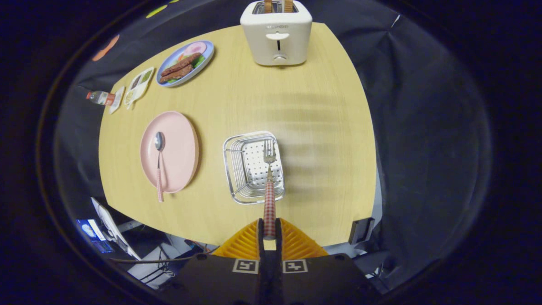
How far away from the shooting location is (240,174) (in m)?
0.27

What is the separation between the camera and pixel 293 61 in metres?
0.27

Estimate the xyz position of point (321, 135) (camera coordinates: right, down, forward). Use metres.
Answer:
(0.101, -0.040, 0.279)

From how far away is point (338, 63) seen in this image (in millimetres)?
290

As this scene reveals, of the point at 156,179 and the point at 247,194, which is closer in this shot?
the point at 247,194

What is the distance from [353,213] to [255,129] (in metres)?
0.30

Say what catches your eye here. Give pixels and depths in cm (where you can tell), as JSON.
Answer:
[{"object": "white toaster", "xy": [276, 33]}, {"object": "pink plate", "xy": [180, 149], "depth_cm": 29.6}, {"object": "wire cutlery holder", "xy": [235, 165]}, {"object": "wooden table", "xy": [317, 127], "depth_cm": 28.1}, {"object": "bottle", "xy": [99, 97]}, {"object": "fork", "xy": [269, 172]}]

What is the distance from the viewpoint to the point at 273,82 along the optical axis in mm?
297

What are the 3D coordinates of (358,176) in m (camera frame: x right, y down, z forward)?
(0.182, 0.056, 0.264)

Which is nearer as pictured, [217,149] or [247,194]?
[247,194]

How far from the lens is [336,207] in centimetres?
26.2

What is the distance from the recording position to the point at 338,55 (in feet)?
0.95

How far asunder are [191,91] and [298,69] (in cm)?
27.5

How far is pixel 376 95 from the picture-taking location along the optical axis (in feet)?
1.90

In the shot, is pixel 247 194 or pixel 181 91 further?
pixel 181 91

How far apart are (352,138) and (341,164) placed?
0.223 ft

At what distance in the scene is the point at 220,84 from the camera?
1.003 ft

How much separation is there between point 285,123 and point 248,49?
10.98 inches
